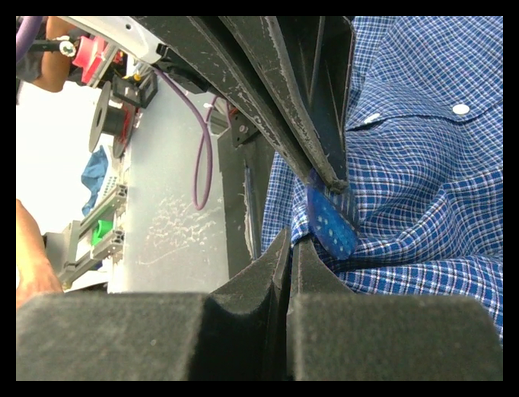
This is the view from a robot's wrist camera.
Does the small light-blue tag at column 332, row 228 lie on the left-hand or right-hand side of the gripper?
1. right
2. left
1
